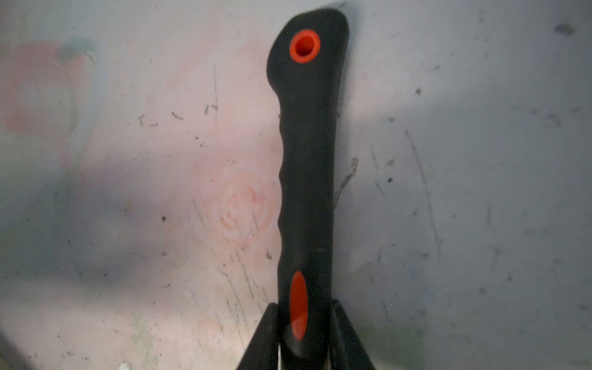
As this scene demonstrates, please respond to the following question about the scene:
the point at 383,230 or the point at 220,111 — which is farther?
the point at 220,111

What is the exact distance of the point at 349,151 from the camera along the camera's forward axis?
0.09 metres

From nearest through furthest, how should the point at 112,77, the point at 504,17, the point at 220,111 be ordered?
the point at 504,17, the point at 220,111, the point at 112,77

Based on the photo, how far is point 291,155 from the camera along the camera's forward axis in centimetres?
8.6

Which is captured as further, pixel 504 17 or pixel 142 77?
pixel 142 77

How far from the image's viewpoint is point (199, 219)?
4.74 inches

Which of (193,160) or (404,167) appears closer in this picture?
(404,167)

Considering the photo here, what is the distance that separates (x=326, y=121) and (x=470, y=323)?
0.09 meters

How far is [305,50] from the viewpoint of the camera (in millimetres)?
90

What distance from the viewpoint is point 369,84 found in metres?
0.09

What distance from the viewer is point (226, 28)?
0.11 metres

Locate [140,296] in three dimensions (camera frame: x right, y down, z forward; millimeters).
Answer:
(-104, 64, 136)

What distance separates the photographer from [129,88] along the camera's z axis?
138 millimetres

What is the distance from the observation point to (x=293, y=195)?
8.4 centimetres

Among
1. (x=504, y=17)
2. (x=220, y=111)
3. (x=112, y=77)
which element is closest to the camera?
(x=504, y=17)

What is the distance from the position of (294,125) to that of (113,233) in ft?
0.49

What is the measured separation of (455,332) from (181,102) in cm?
17.2

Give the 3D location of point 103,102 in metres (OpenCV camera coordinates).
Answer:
(-0.139, -0.059, 0.147)

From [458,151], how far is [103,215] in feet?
0.70

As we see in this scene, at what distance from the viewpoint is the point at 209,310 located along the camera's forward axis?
0.12 meters

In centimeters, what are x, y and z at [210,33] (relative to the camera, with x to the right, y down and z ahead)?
(-5.0, -8.4, 11.7)

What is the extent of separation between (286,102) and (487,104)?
0.252 feet

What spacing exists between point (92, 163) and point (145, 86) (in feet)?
0.23
